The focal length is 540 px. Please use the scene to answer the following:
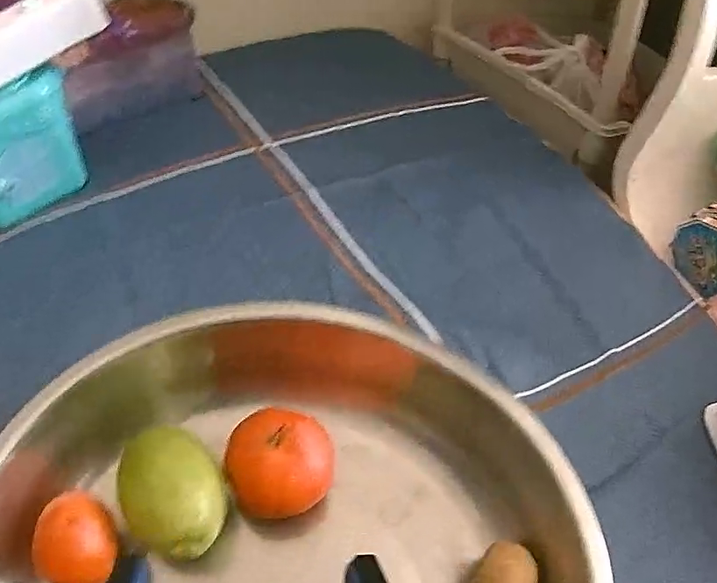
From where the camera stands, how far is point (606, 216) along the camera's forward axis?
0.328 meters

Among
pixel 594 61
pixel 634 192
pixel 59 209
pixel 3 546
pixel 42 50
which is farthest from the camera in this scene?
pixel 594 61

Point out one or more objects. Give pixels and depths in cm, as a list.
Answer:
- white power strip (10, 49): 23.0 cm
- brown fruit (502, 579): 15.7 cm
- steel bowl (579, 531): 16.0 cm
- teal box (10, 150): 25.7 cm

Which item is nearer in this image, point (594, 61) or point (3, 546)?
point (3, 546)

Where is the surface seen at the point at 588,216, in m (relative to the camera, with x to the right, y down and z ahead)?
(0.149, -0.055, 0.325)

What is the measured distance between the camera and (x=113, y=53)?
0.332 meters

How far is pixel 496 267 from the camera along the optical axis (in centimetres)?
28.1

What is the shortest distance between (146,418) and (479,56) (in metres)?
0.442

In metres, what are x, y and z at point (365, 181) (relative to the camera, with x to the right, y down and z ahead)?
(0.006, -0.066, 0.320)

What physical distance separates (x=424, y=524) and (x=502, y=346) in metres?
0.095

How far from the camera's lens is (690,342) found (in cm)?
26.7

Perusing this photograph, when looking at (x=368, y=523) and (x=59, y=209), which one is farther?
(x=59, y=209)

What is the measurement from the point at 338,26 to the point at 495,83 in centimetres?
15.6

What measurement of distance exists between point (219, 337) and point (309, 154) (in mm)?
169

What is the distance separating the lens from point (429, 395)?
20.3 centimetres

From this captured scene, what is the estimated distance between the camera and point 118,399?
0.624ft

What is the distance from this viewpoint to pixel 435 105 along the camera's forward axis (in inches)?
15.56

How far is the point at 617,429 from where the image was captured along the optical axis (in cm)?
22.5
